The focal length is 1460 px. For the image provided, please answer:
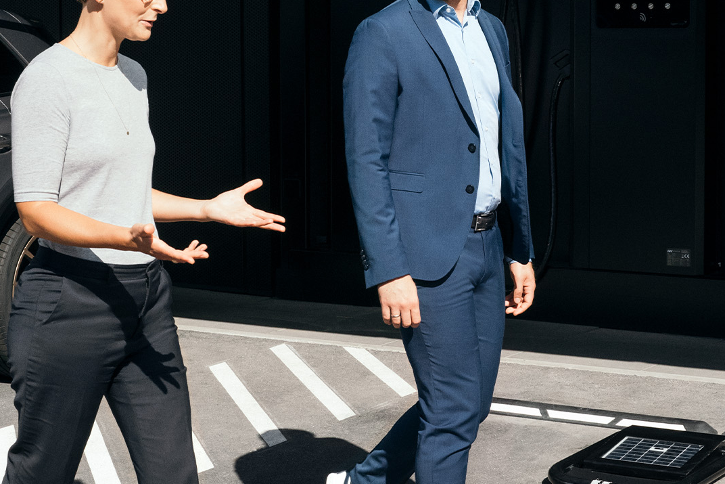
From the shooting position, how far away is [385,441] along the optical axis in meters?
4.56

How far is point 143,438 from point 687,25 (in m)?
5.27

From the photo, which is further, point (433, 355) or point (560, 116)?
point (560, 116)

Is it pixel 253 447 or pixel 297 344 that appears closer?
pixel 253 447

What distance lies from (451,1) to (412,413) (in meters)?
1.23

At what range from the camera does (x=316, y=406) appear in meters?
6.64

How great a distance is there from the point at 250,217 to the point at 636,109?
203 inches

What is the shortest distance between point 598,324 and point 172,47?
333 cm

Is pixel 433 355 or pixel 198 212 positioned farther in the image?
pixel 433 355

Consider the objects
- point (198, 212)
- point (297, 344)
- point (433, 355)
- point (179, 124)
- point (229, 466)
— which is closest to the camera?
point (198, 212)

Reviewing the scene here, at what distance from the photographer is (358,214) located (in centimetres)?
414

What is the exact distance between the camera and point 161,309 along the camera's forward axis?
365 cm

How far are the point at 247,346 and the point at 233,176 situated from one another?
1.89m

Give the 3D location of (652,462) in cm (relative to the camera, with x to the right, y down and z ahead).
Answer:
(109, 83, 558)

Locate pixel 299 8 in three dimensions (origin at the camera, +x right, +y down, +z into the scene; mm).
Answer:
(-393, -1443, 9100)

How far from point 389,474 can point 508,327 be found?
4096mm

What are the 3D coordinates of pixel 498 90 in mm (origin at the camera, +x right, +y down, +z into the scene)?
(393, -441, 4320)

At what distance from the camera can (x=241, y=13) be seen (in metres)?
9.31

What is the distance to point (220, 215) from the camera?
3423 millimetres

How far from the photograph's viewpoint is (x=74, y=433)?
3572 mm

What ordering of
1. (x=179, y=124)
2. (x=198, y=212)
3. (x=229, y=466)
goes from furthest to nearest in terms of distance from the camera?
(x=179, y=124) > (x=229, y=466) > (x=198, y=212)

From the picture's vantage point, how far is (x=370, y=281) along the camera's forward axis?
13.5ft

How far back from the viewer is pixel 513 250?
464cm
